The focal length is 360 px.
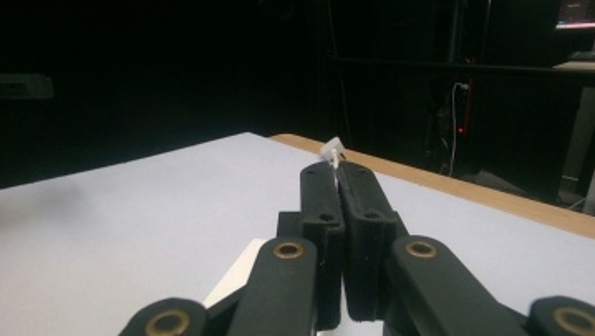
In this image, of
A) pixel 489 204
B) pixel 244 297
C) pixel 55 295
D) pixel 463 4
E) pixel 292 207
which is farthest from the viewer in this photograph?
pixel 463 4

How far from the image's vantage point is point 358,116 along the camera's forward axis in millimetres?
1623

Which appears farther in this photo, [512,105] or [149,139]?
[512,105]

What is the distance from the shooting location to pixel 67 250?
1.130ft

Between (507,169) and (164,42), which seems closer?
(164,42)

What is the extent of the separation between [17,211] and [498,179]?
6.966 feet

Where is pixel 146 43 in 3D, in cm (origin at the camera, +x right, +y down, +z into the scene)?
(-34.6, -28.5, 82.0)

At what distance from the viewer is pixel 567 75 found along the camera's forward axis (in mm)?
921

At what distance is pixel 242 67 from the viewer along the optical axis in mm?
1054

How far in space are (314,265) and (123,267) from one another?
0.308 meters

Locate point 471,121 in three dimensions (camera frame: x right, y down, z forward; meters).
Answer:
(0.971, -0.259, 2.016)

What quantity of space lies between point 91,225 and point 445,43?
65.77 inches

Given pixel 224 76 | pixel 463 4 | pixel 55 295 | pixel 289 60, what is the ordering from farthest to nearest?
pixel 463 4, pixel 289 60, pixel 224 76, pixel 55 295

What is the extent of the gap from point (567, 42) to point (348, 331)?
5.560 ft

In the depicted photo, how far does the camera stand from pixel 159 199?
45.0cm

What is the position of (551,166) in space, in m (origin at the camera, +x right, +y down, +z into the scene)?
(1.202, -0.008, 1.708)

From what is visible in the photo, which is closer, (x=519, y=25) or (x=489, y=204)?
(x=489, y=204)

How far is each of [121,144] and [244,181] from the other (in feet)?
1.509

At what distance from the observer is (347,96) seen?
5.172 feet

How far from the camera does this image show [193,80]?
3.058 feet

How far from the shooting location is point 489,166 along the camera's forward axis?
6.625ft

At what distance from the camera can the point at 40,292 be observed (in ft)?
0.953
